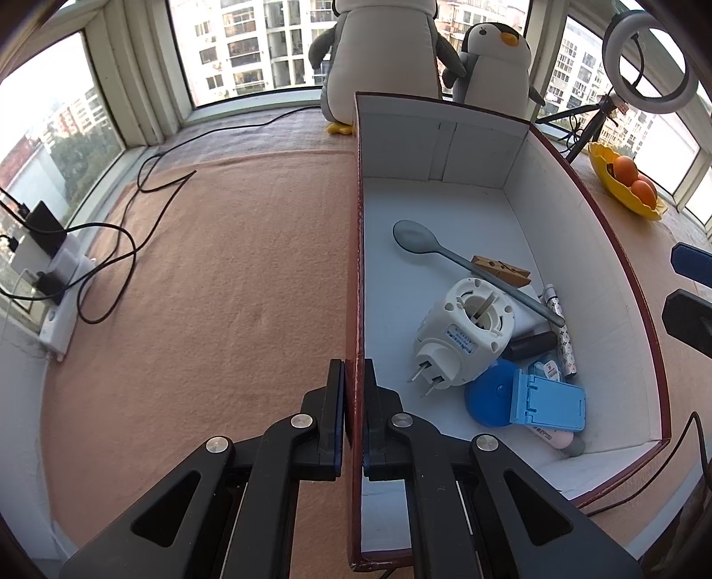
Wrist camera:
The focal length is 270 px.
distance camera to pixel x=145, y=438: 14.9cm.
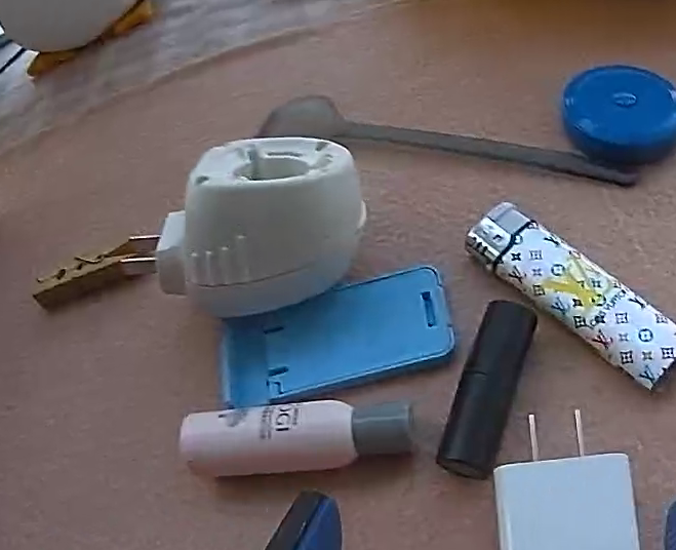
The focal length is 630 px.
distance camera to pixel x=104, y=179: 30.6cm.
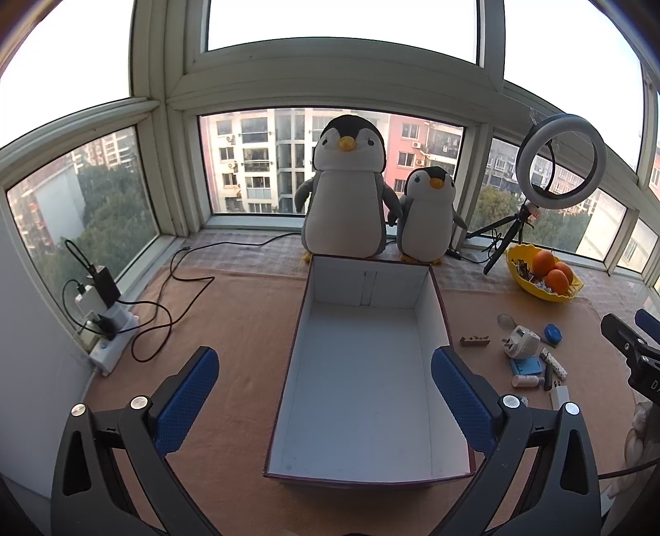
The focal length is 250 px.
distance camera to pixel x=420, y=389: 31.6cm.
